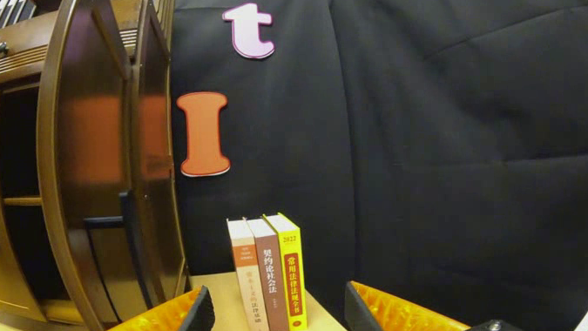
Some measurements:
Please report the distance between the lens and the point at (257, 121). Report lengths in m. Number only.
1.018
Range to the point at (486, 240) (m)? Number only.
0.605
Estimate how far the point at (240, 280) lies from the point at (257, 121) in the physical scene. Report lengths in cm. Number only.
69.1
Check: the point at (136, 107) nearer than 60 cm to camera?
yes
